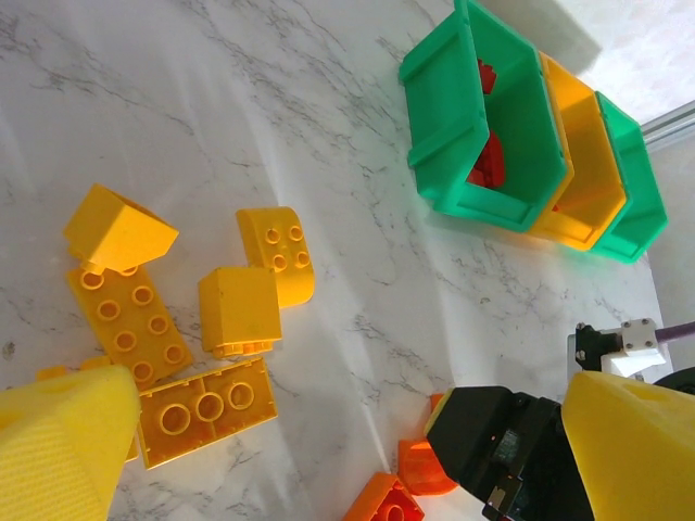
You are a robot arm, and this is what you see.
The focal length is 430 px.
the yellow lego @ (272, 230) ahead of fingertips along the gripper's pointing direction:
15.2 centimeters
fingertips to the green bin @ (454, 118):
right by 8.0 centimeters, up by 0.3 centimeters, forward by 28.2 centimeters
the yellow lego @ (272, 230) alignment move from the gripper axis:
left by 4.6 centimeters, down by 3.4 centimeters
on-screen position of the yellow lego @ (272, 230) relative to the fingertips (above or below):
above
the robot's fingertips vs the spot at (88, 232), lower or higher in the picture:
lower
